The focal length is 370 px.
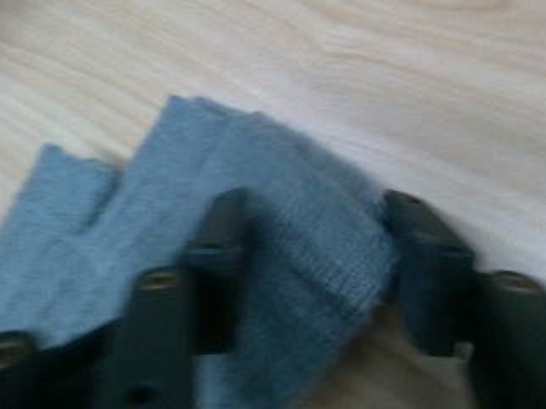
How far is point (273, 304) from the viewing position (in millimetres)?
83

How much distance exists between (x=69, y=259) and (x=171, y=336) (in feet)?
0.196

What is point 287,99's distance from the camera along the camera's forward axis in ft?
0.446

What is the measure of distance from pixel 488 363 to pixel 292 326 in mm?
38

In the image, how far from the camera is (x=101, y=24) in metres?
0.172

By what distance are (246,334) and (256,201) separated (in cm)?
3.2

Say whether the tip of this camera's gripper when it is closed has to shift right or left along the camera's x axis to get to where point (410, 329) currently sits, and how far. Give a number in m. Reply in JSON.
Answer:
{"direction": "right", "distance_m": 0.019}

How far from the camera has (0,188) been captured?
15.0 cm

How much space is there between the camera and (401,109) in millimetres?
125

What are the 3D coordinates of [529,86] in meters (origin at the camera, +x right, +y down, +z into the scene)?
(0.083, -0.039, 0.118)

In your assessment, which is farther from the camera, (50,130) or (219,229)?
(50,130)

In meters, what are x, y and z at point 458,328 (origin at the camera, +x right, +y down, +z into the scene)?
(0.037, 0.025, 0.073)

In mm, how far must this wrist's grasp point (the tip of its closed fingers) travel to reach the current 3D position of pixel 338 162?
25

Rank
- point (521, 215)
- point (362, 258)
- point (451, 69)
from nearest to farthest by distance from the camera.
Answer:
point (362, 258), point (521, 215), point (451, 69)

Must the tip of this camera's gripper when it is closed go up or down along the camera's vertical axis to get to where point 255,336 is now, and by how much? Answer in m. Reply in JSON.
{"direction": "down", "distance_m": 0.023}

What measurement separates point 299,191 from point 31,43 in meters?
0.168

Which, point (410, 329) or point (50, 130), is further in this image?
point (50, 130)

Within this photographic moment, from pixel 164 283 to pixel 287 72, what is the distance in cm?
10.0

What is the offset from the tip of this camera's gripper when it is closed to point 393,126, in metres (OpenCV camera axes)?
(0.030, -0.032, 0.011)

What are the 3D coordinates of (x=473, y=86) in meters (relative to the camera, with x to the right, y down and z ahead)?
(0.067, -0.040, 0.123)

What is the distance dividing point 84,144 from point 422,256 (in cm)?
13.4

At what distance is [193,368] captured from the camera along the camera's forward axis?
5.0 centimetres

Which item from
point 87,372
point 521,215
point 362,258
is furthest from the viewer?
point 521,215

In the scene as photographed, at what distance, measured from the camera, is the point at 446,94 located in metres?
0.124

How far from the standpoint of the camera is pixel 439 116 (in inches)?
4.78

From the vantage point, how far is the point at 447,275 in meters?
0.069

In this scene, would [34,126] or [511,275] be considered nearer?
[511,275]
